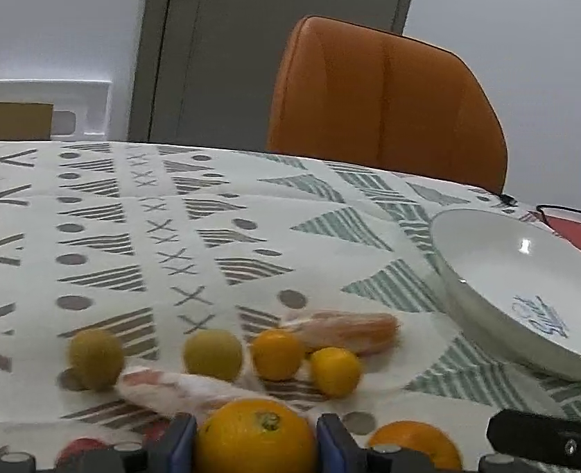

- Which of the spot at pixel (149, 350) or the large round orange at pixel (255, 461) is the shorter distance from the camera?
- the large round orange at pixel (255, 461)
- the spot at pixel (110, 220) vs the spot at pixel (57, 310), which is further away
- the spot at pixel (110, 220)
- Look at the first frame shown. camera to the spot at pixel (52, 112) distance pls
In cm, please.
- about 148.4 centimetres
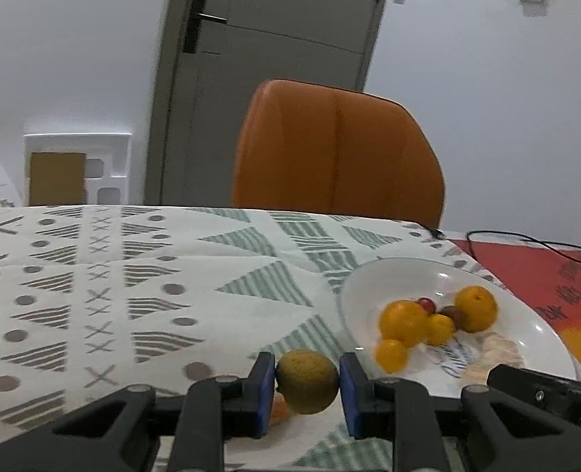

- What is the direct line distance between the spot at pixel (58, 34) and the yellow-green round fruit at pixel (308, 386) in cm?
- about 164.9 centimetres
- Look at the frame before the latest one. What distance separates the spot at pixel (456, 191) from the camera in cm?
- about 59.9 centimetres
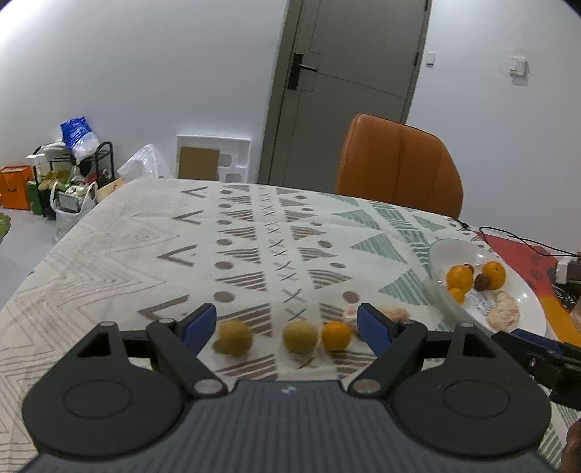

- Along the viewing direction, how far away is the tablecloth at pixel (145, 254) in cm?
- about 26.4 centimetres
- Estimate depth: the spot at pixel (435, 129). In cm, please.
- about 126.7 centimetres
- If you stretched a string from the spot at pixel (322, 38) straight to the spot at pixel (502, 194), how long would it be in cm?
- about 126.6 centimetres
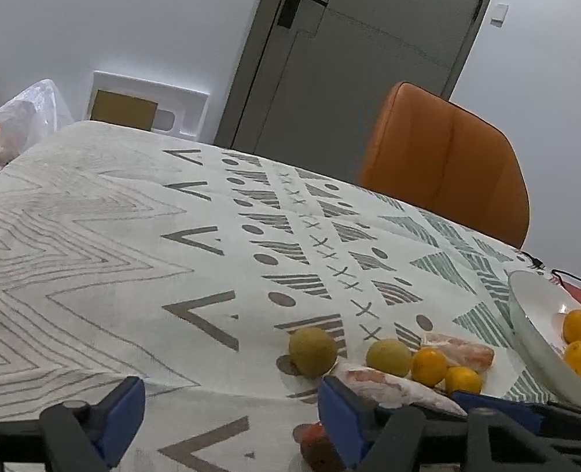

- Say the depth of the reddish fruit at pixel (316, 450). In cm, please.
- about 17.2 centimetres
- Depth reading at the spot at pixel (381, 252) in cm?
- about 40.2 centimetres
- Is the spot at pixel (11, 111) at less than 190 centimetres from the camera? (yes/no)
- yes
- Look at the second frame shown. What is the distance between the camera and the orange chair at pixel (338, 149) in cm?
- about 80.4 centimetres
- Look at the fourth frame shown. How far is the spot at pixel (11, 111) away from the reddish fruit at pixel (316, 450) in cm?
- about 155.6 centimetres
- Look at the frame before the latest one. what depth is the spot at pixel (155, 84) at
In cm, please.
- about 127.0 centimetres
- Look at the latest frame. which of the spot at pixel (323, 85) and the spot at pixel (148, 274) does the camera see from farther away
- the spot at pixel (323, 85)
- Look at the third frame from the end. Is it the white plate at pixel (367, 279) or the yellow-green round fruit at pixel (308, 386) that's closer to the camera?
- the yellow-green round fruit
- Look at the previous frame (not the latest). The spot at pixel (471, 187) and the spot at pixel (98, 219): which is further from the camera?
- the spot at pixel (471, 187)
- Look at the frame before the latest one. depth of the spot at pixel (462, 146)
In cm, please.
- about 107.1 centimetres
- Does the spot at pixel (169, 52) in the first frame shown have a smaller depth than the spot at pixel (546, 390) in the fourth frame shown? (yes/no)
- no
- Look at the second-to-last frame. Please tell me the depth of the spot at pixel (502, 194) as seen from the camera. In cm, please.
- about 84.1 centimetres
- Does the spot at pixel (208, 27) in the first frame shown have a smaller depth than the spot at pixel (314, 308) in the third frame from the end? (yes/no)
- no
